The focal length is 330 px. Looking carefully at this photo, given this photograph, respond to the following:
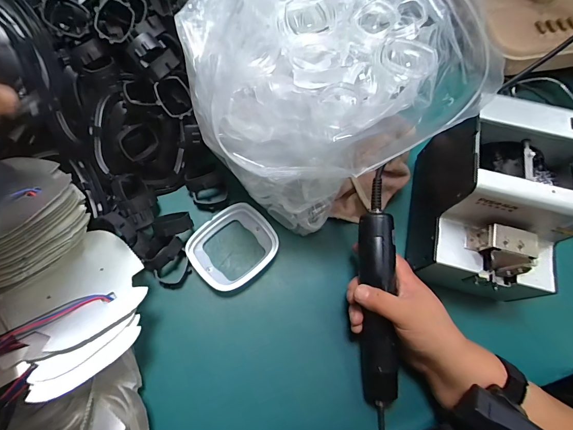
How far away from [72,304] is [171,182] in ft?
0.65

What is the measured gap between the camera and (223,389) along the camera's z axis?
389mm

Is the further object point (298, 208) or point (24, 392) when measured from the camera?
point (298, 208)

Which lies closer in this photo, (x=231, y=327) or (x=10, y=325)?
(x=10, y=325)

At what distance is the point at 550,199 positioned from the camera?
32.1cm

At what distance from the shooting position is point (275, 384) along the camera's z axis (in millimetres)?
397

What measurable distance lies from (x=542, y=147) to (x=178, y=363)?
46.6 centimetres

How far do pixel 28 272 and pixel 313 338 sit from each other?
30.9cm

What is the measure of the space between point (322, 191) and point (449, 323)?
0.19 metres

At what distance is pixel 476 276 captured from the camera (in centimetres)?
36.2

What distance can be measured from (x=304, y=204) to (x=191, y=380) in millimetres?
247

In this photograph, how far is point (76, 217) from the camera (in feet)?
1.04

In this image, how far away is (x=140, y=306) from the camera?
37.7cm

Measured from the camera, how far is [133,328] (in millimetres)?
318

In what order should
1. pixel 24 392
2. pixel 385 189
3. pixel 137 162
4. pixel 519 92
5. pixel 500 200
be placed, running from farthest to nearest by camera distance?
1. pixel 519 92
2. pixel 385 189
3. pixel 137 162
4. pixel 500 200
5. pixel 24 392

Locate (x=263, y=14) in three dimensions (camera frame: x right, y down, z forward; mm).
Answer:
(-22, -183, 298)

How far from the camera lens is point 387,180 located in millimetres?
440

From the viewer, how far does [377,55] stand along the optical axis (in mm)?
290

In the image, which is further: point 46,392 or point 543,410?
point 543,410

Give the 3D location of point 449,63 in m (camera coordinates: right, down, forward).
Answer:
(0.151, -0.141, 0.320)

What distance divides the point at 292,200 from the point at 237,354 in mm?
202

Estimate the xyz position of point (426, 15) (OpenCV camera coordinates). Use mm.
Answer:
(134, -193, 329)

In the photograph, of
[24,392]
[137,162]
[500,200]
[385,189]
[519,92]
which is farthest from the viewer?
[519,92]
